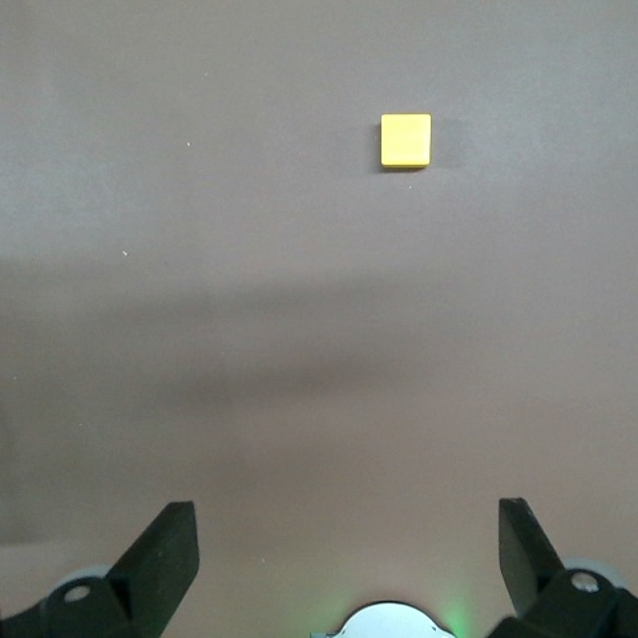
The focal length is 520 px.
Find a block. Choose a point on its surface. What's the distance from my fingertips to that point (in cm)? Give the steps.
Where the fingertips would meet: pixel (348, 508), depth ≈ 16.4 cm
Block: pixel (406, 140), depth ≈ 53.1 cm
Forward = object depth - fingertip depth = 53.1 - 16.4 = 36.7 cm
Right of the fingertips ≈ 3.5 cm
Down from the fingertips ≈ -24.7 cm
Distance = √(forward² + right² + down²) = √(36.7² + 3.5² + (-24.7)²) = 44.4 cm
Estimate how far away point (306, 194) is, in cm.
58.6
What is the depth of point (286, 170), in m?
0.58
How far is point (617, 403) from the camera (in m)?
0.63
